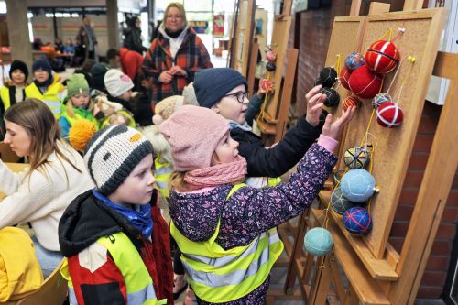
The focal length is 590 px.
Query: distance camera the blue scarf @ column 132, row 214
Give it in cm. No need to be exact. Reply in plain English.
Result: 166 cm or so.
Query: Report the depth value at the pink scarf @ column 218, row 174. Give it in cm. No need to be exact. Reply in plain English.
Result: 171 cm or so.
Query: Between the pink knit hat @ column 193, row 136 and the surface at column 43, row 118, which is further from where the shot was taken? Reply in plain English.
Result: The surface at column 43, row 118 is deeper.
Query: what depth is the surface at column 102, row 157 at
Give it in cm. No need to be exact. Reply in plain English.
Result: Depth: 163 cm.
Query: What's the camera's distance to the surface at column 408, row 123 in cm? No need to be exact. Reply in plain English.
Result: 143 cm from the camera.
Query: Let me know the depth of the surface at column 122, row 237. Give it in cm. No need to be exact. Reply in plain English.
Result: Its depth is about 162 cm.
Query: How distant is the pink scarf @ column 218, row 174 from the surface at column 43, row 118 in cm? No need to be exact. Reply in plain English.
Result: My estimate is 85 cm.
